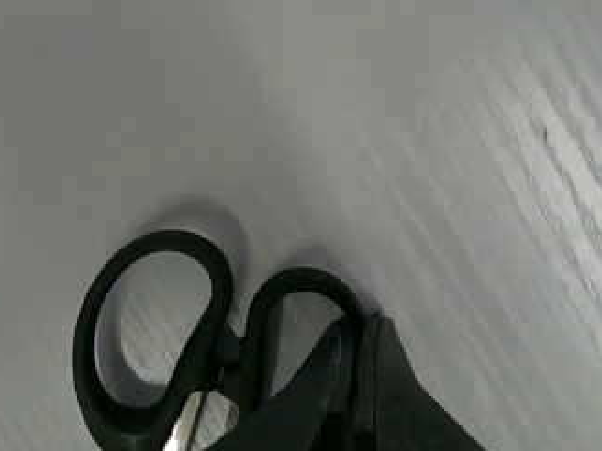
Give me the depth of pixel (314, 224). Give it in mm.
144 mm
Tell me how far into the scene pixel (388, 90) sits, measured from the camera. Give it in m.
0.138 m
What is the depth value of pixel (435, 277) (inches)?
5.7 in
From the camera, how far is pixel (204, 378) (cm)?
14.6 cm
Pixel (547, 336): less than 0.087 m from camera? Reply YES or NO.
NO
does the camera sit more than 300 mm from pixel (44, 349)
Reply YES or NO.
NO
